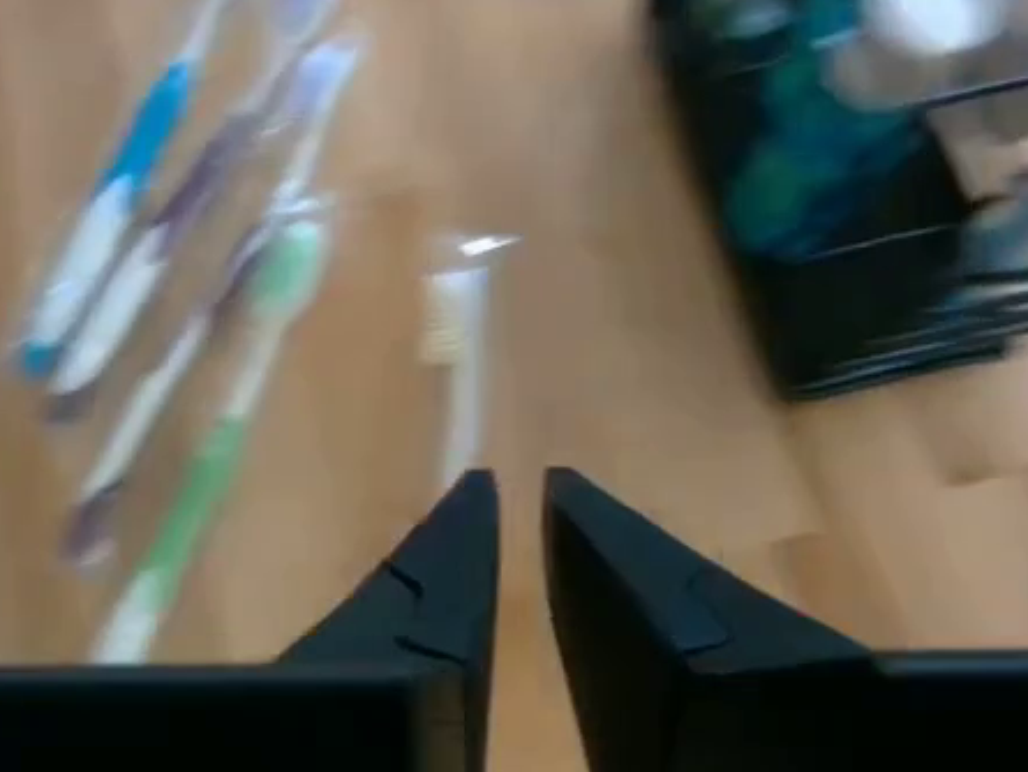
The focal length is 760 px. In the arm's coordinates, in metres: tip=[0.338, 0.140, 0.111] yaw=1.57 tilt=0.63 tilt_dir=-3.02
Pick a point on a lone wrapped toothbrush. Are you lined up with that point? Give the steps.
Lone wrapped toothbrush: pixel (463, 366)
Going straight down, the gripper lands at: (530, 545)
Offset right in the image ≈ -0.020 m
Offset up in the image ≈ 0.055 m
Image right, in the arm's axes = (cos(yaw), sin(yaw)) = (cos(1.57), sin(1.57)) = (0.001, 1.000)
Image up, in the arm's axes = (-sin(yaw), cos(yaw)) = (-1.000, 0.001)
Move = offset right × image right + offset up × image up = -0.020 × (0.001, 1.000) + 0.055 × (-1.000, 0.001) = (-0.055, -0.020) m
New position = tip + move = (0.338, 0.140) + (-0.055, -0.020) = (0.283, 0.120) m
Length of the move = √((-0.055)² + (-0.020)²) = 0.059 m
Lined up (within 0.02 m)? 0.059 ≥ 0.02, so no
